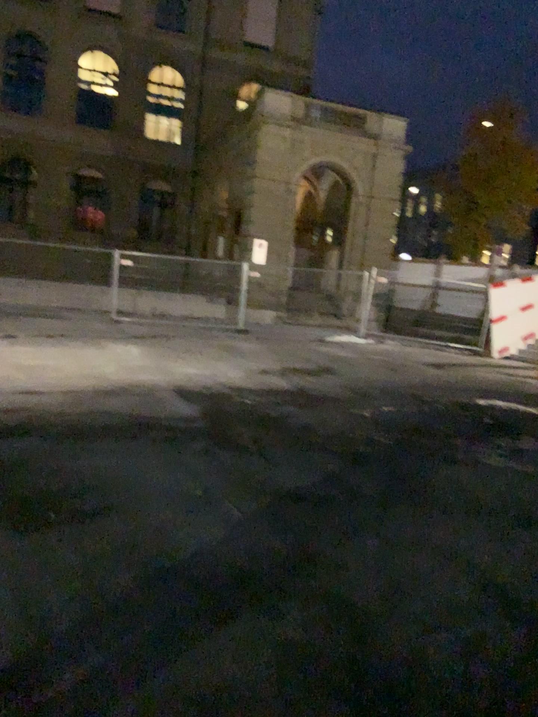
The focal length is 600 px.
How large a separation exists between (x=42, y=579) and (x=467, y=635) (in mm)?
2011

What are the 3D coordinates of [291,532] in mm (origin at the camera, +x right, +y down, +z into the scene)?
(144, 1114, 3684)

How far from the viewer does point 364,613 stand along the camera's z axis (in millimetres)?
2811

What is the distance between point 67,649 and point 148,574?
0.68 m

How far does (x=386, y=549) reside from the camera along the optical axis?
11.6 ft

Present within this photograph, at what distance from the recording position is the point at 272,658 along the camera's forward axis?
7.96 ft

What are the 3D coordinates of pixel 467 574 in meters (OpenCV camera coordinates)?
(1.10, 1.23, 3.29)

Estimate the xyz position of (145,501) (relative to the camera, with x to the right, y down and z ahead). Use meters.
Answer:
(-0.81, 1.00, 3.96)

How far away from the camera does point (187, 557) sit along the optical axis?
3.25 metres

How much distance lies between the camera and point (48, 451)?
4.82m

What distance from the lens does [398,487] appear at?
4629 mm

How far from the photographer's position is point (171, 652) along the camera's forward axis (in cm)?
241

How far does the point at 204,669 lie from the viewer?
2.33 meters

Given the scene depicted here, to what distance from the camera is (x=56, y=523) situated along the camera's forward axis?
140 inches

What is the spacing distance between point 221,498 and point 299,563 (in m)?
0.99
